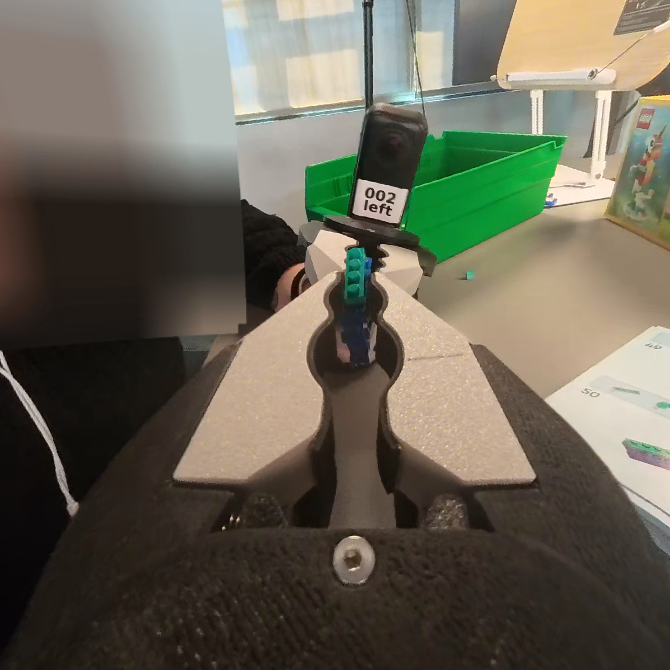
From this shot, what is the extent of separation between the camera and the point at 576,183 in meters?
0.561

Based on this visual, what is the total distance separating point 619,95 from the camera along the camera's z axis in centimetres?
129.6

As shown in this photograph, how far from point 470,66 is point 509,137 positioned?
1.044m

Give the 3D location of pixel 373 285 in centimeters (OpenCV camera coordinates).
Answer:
(1.4, -1.7, 12.2)

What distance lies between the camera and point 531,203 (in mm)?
469

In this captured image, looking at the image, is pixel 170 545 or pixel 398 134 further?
pixel 398 134

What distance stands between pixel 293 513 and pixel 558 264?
1.189ft

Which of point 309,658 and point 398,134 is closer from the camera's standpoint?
point 309,658

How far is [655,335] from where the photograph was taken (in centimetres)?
27.0

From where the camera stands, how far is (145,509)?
65 mm

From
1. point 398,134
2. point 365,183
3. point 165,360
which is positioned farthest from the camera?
point 165,360

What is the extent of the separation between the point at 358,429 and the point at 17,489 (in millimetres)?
180

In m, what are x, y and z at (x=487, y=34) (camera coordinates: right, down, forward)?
(0.539, -1.059, 1.165)

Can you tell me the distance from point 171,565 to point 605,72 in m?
0.633

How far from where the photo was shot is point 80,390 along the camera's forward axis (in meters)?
0.235

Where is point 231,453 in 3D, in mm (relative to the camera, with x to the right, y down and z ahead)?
(-19, 22, 72)

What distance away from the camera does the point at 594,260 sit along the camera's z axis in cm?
37.6

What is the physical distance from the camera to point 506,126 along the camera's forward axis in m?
2.479

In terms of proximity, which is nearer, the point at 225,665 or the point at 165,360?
the point at 225,665

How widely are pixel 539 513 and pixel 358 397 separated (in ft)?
0.707

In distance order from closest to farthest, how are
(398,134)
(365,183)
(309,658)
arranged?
1. (309,658)
2. (398,134)
3. (365,183)

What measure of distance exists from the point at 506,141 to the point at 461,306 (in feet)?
1.064

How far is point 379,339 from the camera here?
0.106m
